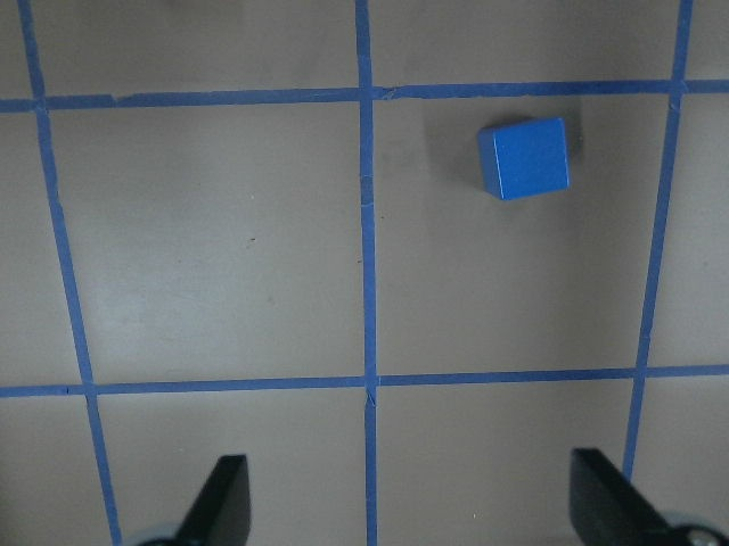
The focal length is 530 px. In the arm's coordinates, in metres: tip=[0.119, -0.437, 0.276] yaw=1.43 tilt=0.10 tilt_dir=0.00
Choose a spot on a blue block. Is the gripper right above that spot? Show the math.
Blue block: at (525, 154)
Spot straight below the gripper: (376, 272)
Gap right in the picture: about 0.103 m
Gap up in the picture: about 0.092 m
Picture right, in the arm's axes = (cos(yaw), sin(yaw)) = (cos(1.43), sin(1.43)) = (0.140, 0.990)
Picture up, in the arm's axes = (-sin(yaw), cos(yaw)) = (-0.990, 0.140)
Move = gap right * picture right + gap up * picture up = 0.103 * (0.140, 0.990) + 0.092 * (-0.990, 0.140) = (-0.077, 0.115) m
Goal = tip + move = (0.119, -0.437) + (-0.077, 0.115) = (0.042, -0.322) m
Length of the move = sqrt((-0.077)^2 + 0.115^2) = 0.138 m
Lined up (within 0.02 m)? 0.138 >= 0.02, so no
